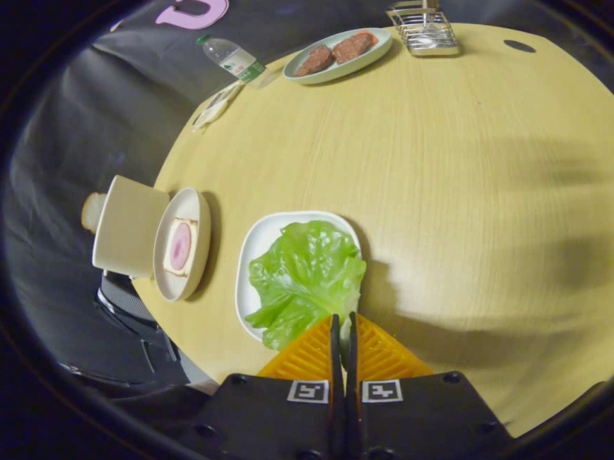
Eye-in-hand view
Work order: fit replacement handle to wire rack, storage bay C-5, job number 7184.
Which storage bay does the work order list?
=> The work order lists storage bay C-5.
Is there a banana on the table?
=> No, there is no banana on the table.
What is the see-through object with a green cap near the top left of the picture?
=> It is a plastic bottle.
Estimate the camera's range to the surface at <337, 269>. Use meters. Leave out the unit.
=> 0.17
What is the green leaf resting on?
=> The green leaf is resting on a white plate.
